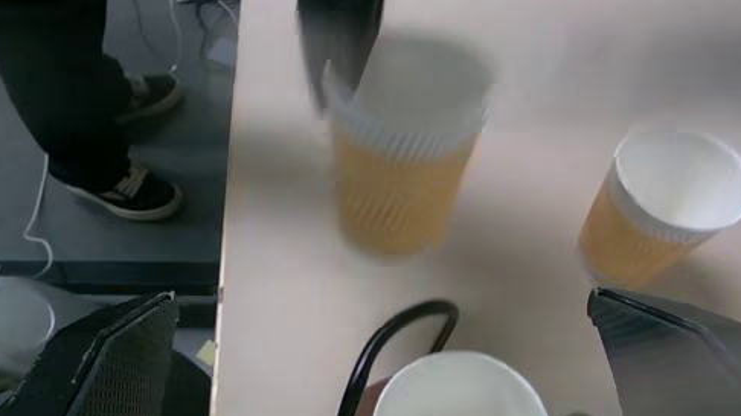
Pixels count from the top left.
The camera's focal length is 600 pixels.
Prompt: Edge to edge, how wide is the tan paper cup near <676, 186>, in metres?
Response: 0.07 m

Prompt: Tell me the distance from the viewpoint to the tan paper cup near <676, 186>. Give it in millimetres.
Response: 348 mm

